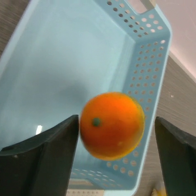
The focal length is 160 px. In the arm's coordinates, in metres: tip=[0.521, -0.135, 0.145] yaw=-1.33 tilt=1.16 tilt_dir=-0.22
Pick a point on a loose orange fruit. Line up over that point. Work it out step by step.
Loose orange fruit: at (111, 125)
Where the gripper would land: (116, 119)
Offset right in the picture: about -0.017 m
Offset up in the picture: about -0.004 m
Picture right, in the arm's axes = (cos(yaw), sin(yaw)) = (cos(-1.33), sin(-1.33)) = (0.238, -0.971)
Picture up, in the arm's axes = (-sin(yaw), cos(yaw)) = (0.971, 0.238)
Move = offset right * picture right + offset up * picture up = -0.017 * (0.238, -0.971) + (-0.004) * (0.971, 0.238) = (-0.008, 0.016) m
Goal = tip + move = (0.521, -0.135) + (-0.008, 0.016) = (0.513, -0.119) m
Length of the move = sqrt((-0.008)^2 + 0.016^2) = 0.018 m
Lined up already (within 0.02 m)? 0.018 < 0.02, so yes
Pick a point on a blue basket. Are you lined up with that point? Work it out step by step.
Blue basket: at (152, 62)
Where the gripper would land: (116, 119)
Offset right in the picture: about 0.147 m
Offset up in the picture: about 0.101 m
Picture right, in the arm's axes = (cos(yaw), sin(yaw)) = (cos(-1.33), sin(-1.33)) = (0.238, -0.971)
Picture up, in the arm's axes = (-sin(yaw), cos(yaw)) = (0.971, 0.238)
Move = offset right * picture right + offset up * picture up = 0.147 * (0.238, -0.971) + 0.101 * (0.971, 0.238) = (0.133, -0.119) m
Goal = tip + move = (0.521, -0.135) + (0.133, -0.119) = (0.654, -0.254) m
Length of the move = sqrt(0.133^2 + (-0.119)^2) = 0.178 m
Lined up (within 0.02 m)? 0.178 >= 0.02, so no
